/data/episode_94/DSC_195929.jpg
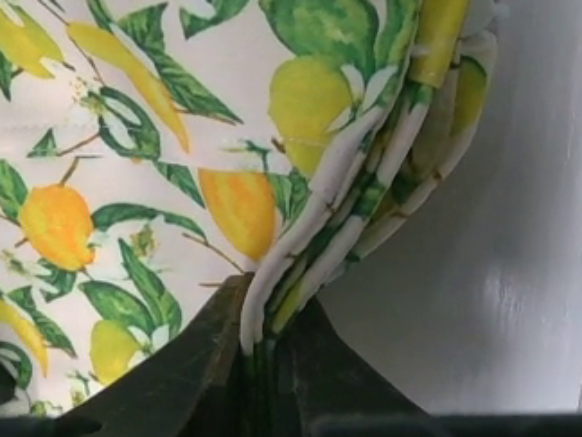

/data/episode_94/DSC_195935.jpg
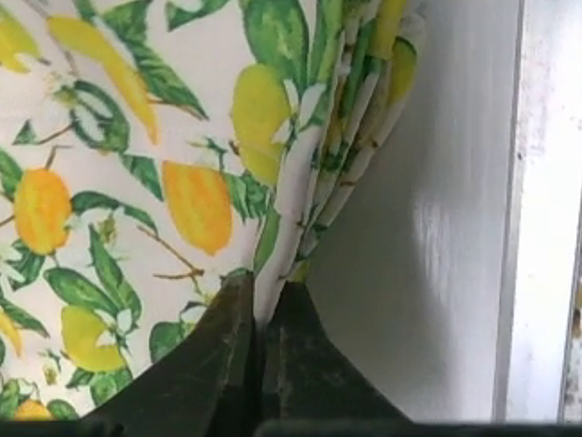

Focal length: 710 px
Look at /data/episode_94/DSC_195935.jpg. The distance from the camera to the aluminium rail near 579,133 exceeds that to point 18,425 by 12 centimetres.
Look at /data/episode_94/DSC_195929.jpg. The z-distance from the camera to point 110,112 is 15 centimetres.
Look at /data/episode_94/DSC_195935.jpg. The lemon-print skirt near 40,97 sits 17 centimetres from the camera.
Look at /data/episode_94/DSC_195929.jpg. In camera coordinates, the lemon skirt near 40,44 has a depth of 15 centimetres.
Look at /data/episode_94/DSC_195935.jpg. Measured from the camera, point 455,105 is 16 centimetres away.
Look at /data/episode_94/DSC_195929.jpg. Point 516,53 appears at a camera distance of 13 centimetres.
